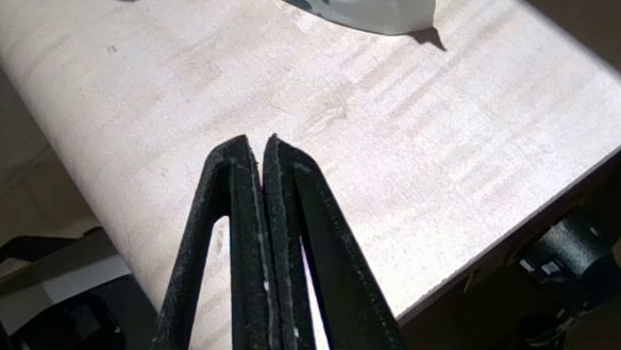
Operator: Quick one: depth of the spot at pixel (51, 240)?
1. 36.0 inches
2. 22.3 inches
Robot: 1
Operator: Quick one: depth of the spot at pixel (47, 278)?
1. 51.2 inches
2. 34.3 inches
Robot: 2
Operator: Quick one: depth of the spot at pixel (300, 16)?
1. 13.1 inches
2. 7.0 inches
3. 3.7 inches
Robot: 1
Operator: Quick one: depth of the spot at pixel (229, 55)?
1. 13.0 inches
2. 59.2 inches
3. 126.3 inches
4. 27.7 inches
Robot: 1
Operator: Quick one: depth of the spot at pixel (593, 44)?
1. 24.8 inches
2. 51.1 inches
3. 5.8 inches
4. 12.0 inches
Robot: 4
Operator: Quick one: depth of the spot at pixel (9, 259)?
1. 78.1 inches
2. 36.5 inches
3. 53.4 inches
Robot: 2
